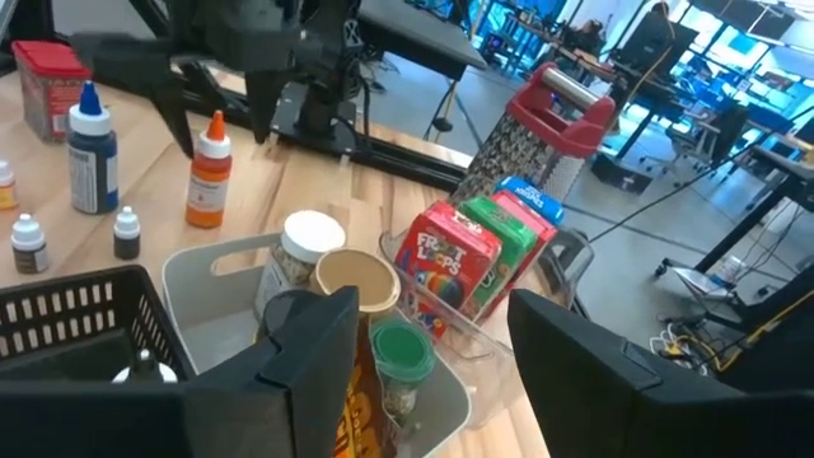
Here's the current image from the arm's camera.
(1) The small dropper bottle located at (125, 228) is not as close as the seasoning packet located at (369, 431) to which side edge of the photo, left or right? Format: JSON
Solution: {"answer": "right"}
(2) Moving the center of a region of interest from the seasoning packet located at (369, 431) over to the small dropper bottle located at (125, 228), is the horizontal move to the left or right? Format: JSON
Solution: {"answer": "left"}
(3) Which would a tape measure from the camera show a bigger reading for, the small dropper bottle located at (125, 228) or the seasoning packet located at (369, 431)? Format: JSON
Solution: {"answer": "the small dropper bottle"}
